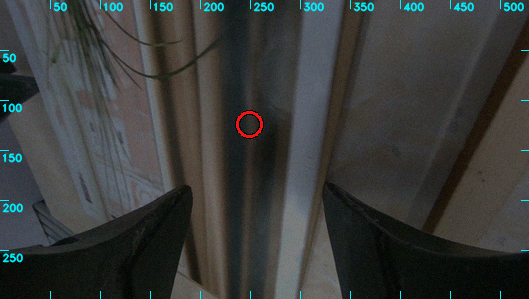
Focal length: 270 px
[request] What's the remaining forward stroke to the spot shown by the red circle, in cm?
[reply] Approx. 3.2 cm.
